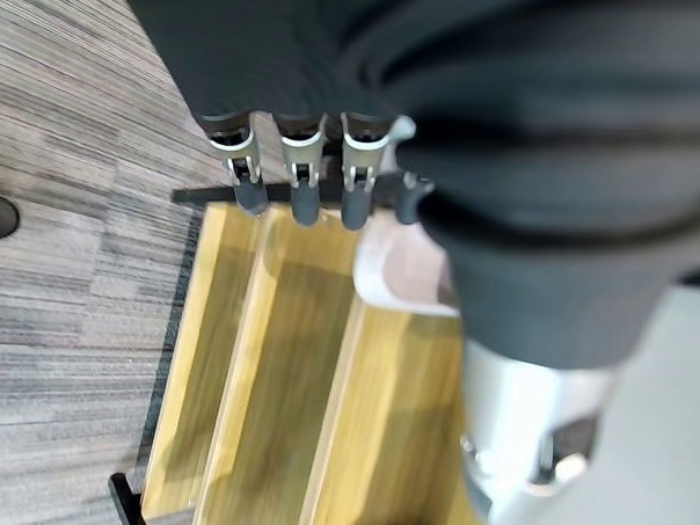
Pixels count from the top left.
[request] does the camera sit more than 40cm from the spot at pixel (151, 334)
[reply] yes
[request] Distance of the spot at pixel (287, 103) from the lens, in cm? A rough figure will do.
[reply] 7cm
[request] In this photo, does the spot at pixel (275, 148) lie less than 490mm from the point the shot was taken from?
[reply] no
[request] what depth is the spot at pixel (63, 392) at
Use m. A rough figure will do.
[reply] 0.55m
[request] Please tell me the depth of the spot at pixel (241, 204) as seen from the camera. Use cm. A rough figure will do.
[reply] 19cm
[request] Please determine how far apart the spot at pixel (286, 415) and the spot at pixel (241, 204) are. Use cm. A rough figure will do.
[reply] 39cm
